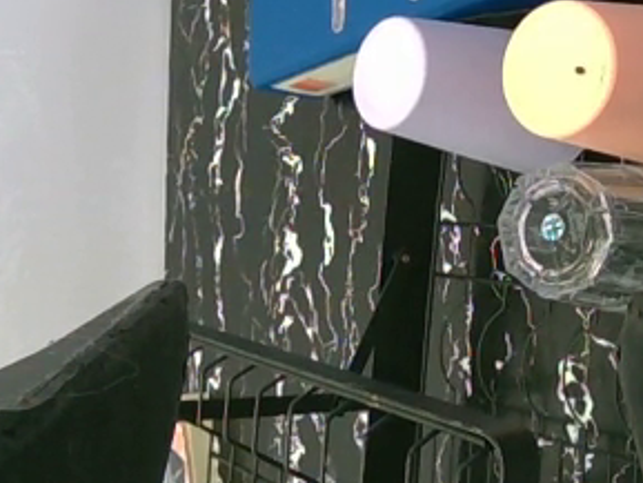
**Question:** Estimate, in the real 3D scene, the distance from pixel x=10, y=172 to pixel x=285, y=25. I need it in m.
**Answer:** 0.377 m

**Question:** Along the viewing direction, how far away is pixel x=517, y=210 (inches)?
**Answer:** 17.1 in

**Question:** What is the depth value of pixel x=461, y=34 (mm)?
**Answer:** 447 mm

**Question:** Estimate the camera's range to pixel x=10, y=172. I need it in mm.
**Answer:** 900 mm

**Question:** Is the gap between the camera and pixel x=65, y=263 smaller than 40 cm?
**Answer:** no

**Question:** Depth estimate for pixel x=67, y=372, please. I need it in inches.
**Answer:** 4.2 in

